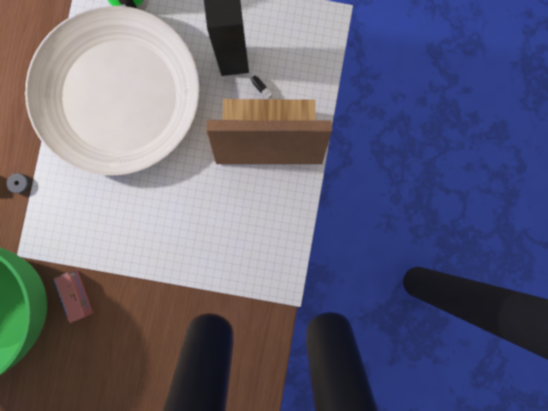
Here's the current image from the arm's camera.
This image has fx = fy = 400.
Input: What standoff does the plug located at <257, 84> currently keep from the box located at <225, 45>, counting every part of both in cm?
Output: 1
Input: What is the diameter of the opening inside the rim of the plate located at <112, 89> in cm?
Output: 21
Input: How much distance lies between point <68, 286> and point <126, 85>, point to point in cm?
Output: 27
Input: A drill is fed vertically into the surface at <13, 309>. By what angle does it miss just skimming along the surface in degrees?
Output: 90
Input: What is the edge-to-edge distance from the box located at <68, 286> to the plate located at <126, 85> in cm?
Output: 12
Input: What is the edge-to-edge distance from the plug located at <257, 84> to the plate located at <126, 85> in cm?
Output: 7
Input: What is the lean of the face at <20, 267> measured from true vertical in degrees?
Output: 4
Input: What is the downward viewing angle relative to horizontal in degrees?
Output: 87
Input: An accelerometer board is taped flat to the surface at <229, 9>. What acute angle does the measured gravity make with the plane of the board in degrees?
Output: 90
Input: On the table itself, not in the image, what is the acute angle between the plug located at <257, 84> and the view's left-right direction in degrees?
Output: 50
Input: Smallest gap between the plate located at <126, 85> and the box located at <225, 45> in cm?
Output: 3
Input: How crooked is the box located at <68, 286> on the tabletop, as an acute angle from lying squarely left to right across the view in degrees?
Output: 69
